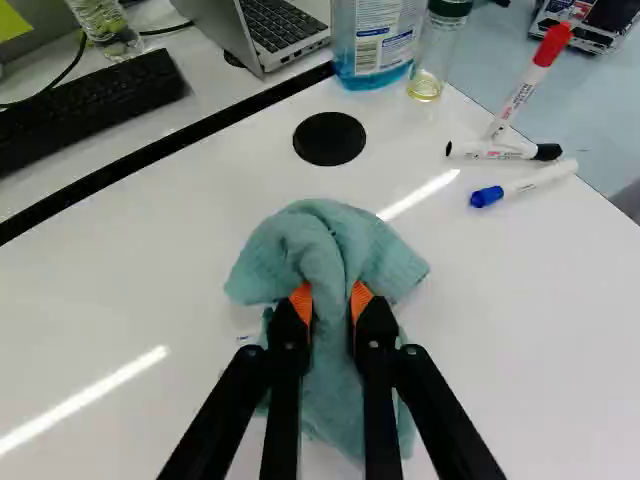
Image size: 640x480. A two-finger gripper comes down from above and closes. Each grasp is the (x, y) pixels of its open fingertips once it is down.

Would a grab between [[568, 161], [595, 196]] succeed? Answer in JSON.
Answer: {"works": false, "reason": "slips"}

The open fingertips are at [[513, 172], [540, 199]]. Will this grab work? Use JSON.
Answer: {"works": true}

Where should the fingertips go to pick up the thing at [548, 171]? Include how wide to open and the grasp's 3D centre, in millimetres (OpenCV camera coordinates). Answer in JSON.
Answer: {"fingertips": [[514, 172], [537, 199]], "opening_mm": 37, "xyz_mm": [209, -68, 251]}

